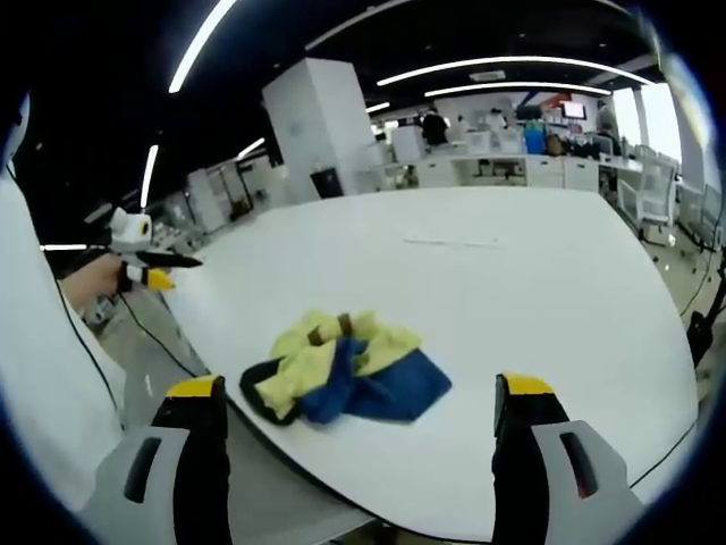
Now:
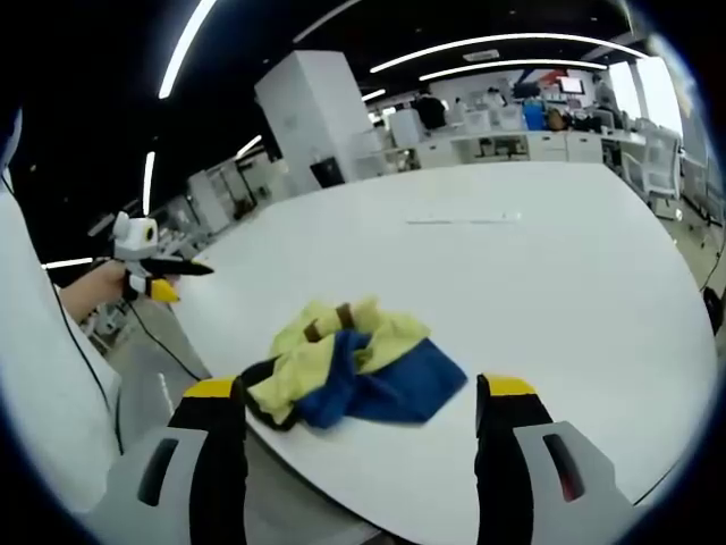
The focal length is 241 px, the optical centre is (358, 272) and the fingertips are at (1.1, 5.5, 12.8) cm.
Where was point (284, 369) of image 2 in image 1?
[289, 369]
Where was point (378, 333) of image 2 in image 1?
[374, 341]
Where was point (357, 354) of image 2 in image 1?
[355, 359]
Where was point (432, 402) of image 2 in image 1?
[421, 404]
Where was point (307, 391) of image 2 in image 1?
[310, 389]
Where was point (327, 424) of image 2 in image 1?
[326, 419]
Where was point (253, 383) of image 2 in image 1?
[258, 380]
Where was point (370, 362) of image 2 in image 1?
[366, 366]
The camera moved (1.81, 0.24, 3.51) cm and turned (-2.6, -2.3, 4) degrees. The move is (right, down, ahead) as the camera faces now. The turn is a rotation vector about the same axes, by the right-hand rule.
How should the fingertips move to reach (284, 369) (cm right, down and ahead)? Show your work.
Match in image 1: (289, 369)
Lens distortion: small
With the camera's turn undone = (289, 369) rotated by (2.6, 2.3, -4) degrees = (307, 360)
Disparity in x = 307 − 284 = 23 px
Pixels from centre = 307 − 358 = -51 px
Depth = (focal length × move right − pixels from centre × move ahead) ÷ disparity = (241 × 1.81 − (-51) × 3.51) ÷ 23 = (436.21 − (-179.01)) ÷ 23 = 615.22 ÷ 23 = 26.7 cm
Right of the camera ≈ -9.1 cm
Down from the camera ≈ 11.8 cm
Offset = (right, down, depth) − fingertips = (-9.1, 11.8, 26.7) − (1.1, 5.5, 12.8) = (-10.2, 6.3, 13.9) cm
Between the fingers? no
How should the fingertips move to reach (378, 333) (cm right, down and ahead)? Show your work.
Match in image 1: (374, 341)
Lens distortion: small
With the camera's turn undone = (374, 341) rotated by (2.6, 2.3, -4) degrees = (388, 328)
Disparity in x = 388 − 378 = 10 px
Pixels from centre = 388 − 358 = 30 px
Depth = (focal length × move right − pixels from centre × move ahead) ÷ disparity = (241 × 1.81 − 30 × 3.51) ÷ 10 = (436.21 − 105.3) ÷ 10 = 330.91 ÷ 10 = 33.1 cm
Right of the camera ≈ 2.8 cm
Down from the camera ≈ 8.6 cm
Offset = (right, down, depth) − fingertips = (2.8, 8.6, 33.1) − (1.1, 5.5, 12.8) = (1.7, 3.1, 20.3) cm
Between the fingers? no
